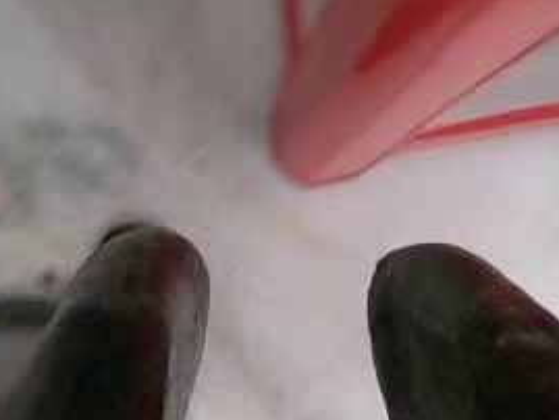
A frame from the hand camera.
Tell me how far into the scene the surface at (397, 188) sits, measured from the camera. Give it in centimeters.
Its depth is about 64.4 cm.
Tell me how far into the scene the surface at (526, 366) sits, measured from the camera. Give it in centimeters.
Its depth is about 6.9 cm.
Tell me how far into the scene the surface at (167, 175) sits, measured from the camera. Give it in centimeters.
Its depth is about 63.6 cm.
